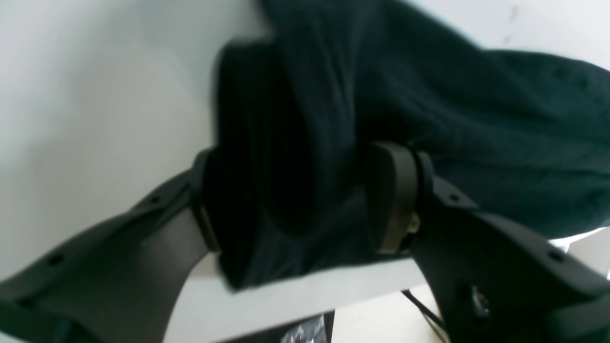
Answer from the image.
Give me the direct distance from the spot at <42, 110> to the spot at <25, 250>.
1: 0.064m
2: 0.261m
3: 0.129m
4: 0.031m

1

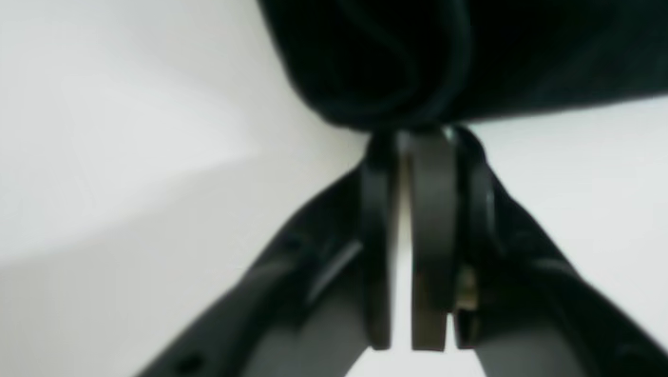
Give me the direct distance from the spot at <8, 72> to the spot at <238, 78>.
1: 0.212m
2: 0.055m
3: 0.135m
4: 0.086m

2

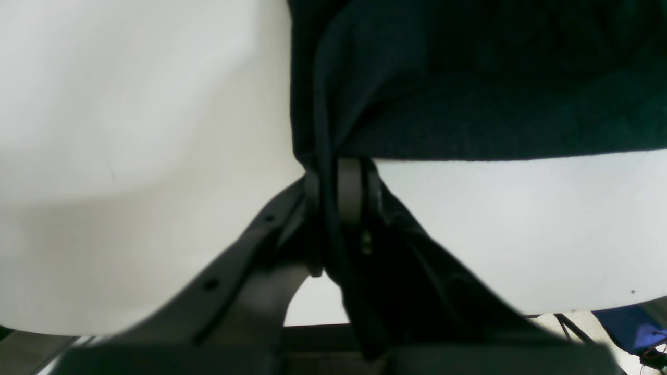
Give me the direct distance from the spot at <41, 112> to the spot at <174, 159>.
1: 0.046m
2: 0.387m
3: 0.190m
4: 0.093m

4

